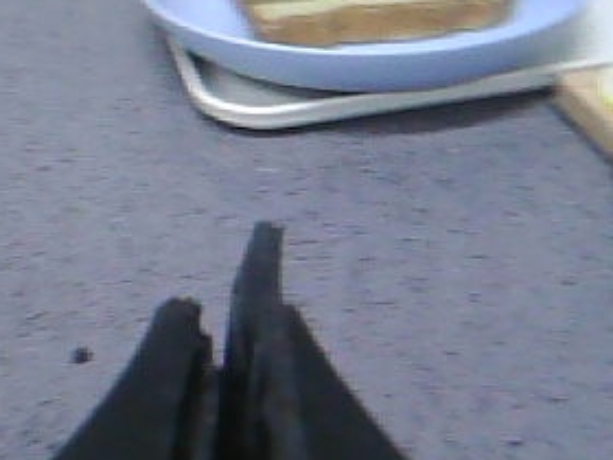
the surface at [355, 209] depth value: 42.9 centimetres
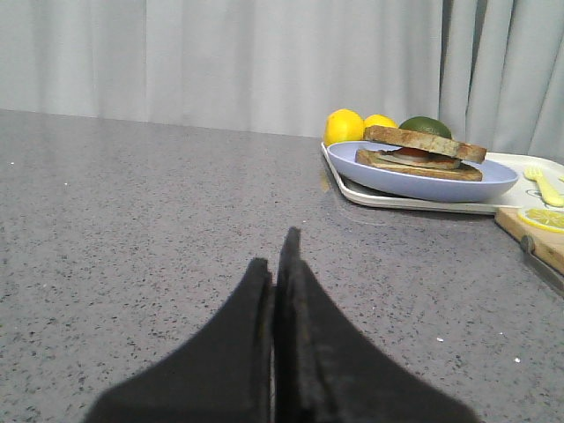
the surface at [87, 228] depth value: 36.6 centimetres
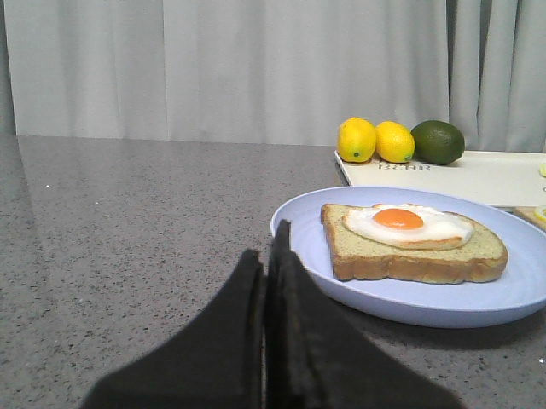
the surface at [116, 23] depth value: 72.2 centimetres
